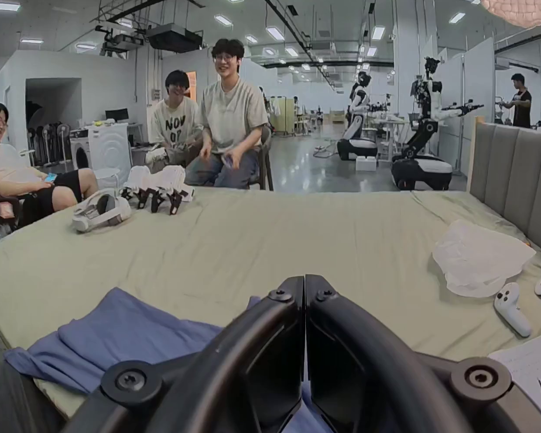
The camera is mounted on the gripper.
Prompt: Relative to the camera, is point (408, 310) nearer than point (469, 3)?
A: No
B: Yes
Response: B

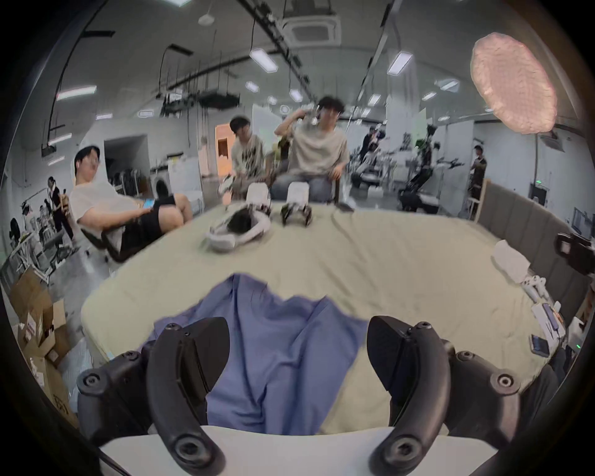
Prompt: Relative to the camera, is point (179, 302) nearer than point (301, 97)?
A: No
B: Yes
Response: B

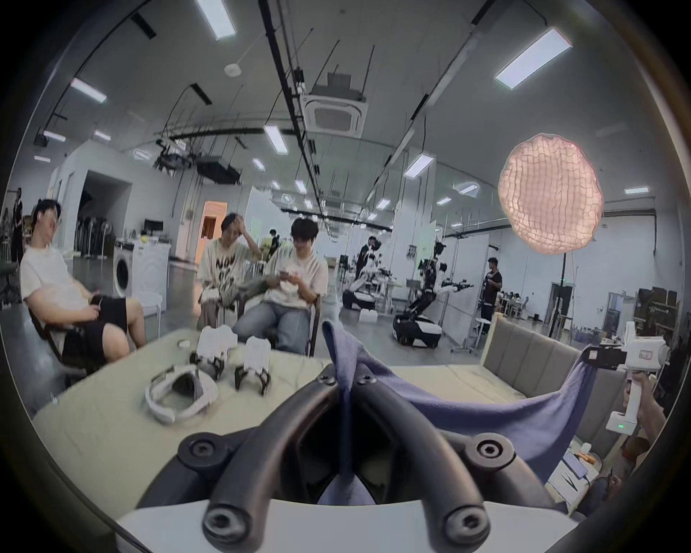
Prompt: Relative to the camera, is point (232, 393) nearer than point (249, 252)?
A: Yes
B: No
Response: A

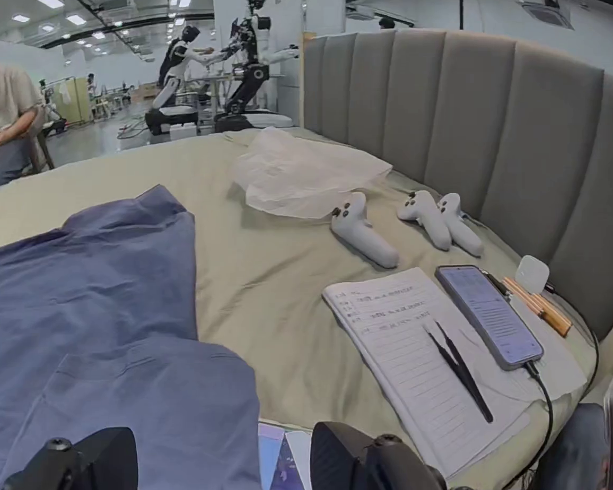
Prompt: Relative to the camera, is point (173, 270) nearer than point (18, 85)?
A: Yes
B: No
Response: A

